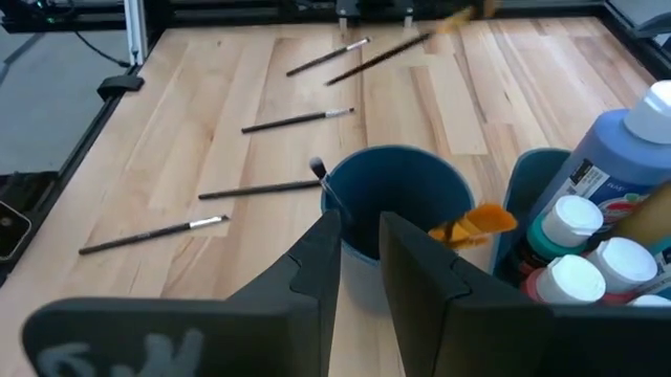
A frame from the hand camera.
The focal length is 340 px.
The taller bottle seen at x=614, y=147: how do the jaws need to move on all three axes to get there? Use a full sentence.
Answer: The arm brings its fingertips to the taller bottle seen at x=614, y=147 by translating the gripper 149 mm to the right, 12 mm up and 92 mm forward.
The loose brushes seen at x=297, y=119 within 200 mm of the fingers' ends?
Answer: No
